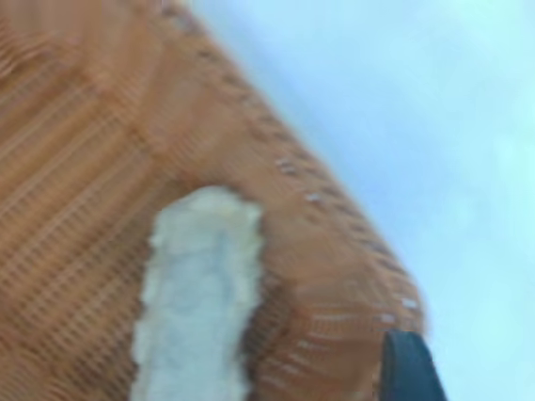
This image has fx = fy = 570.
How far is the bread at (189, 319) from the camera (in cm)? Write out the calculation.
Real size ~ 5.7 cm
Edge pixels: (142, 313), (245, 326)
Size in the image = sqrt((245 - 142)**2 + (326 - 313)**2) = 104 px
Depth = focal length * real size / size in the image = 570 * 5.7 / 104 = 31.2 cm
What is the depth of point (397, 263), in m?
0.312
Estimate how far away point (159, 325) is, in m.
0.307
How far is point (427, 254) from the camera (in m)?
0.414
